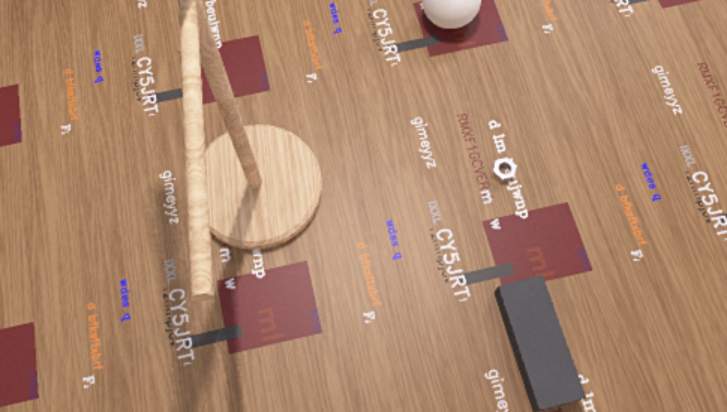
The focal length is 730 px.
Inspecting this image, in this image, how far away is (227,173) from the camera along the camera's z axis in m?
0.553

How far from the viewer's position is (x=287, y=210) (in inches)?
21.37

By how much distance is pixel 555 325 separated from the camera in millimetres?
508

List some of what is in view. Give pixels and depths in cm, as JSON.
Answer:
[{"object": "block", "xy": [538, 343], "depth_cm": 50.3}]

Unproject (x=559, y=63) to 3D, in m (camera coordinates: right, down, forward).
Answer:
(0.163, -0.118, 0.603)

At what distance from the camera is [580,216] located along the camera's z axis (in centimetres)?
55.7

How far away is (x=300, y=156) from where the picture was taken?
21.97 inches

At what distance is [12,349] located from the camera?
520 millimetres

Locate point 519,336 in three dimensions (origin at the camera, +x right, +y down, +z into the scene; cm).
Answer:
(10.7, 8.9, 50.5)

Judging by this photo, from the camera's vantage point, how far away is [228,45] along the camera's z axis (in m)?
0.609

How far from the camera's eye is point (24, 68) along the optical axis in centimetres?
60.1

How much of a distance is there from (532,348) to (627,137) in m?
0.194
